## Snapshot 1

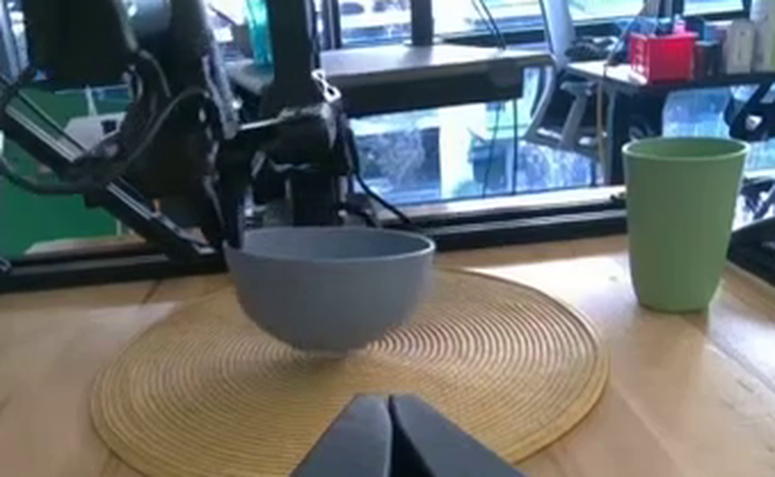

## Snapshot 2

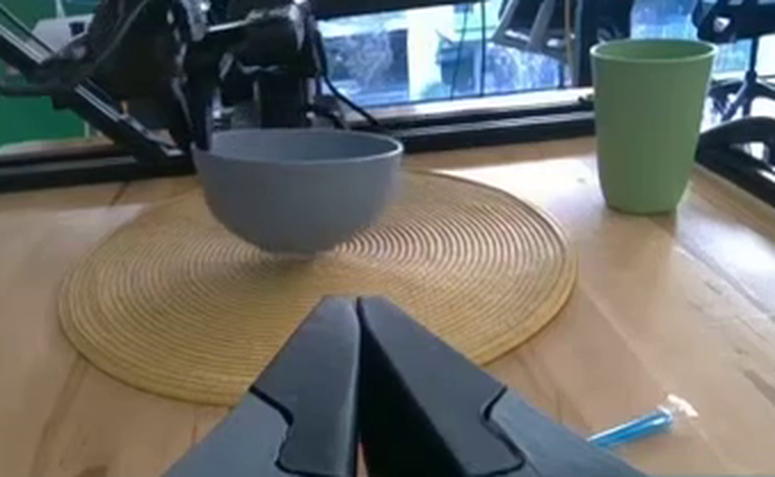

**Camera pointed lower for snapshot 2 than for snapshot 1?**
yes

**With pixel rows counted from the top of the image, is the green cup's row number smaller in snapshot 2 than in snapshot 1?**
yes

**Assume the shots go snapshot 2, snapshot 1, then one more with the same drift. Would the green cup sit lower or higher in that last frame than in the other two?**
lower

